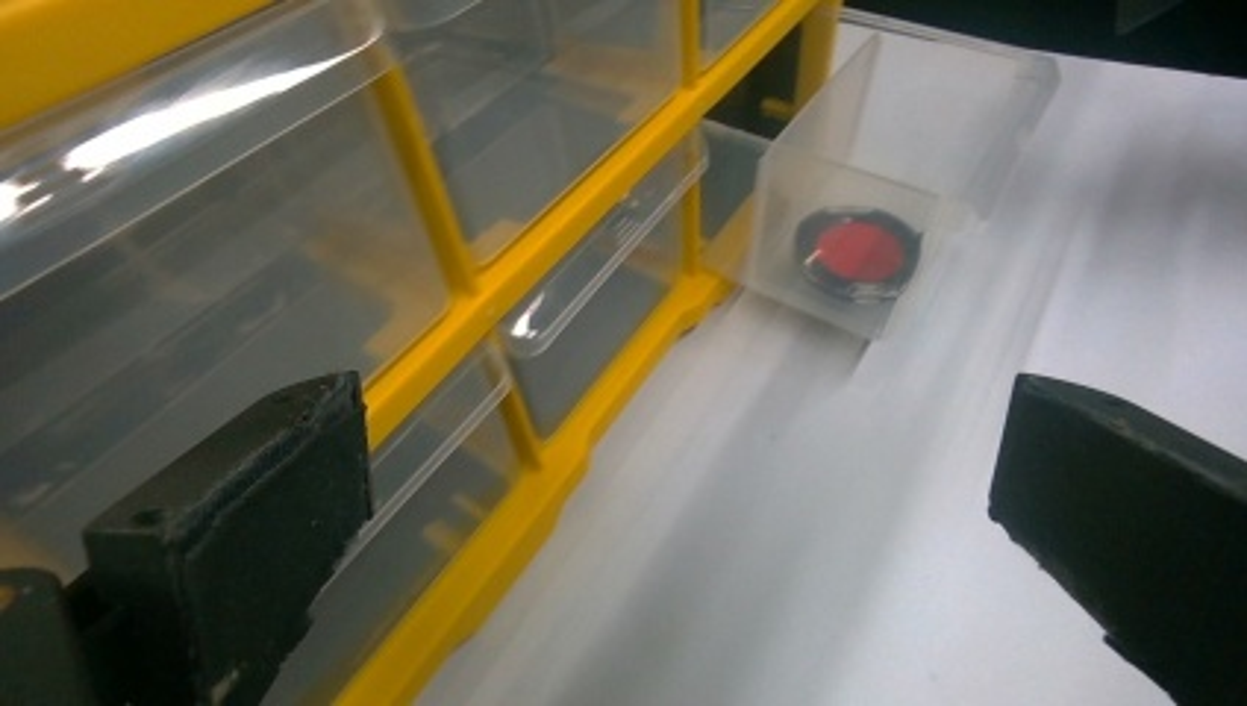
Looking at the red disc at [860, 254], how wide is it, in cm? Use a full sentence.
The breadth of the red disc at [860, 254] is about 3.2 cm.
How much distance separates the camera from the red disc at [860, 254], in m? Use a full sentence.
Measured from the camera, the red disc at [860, 254] is 0.248 m away.
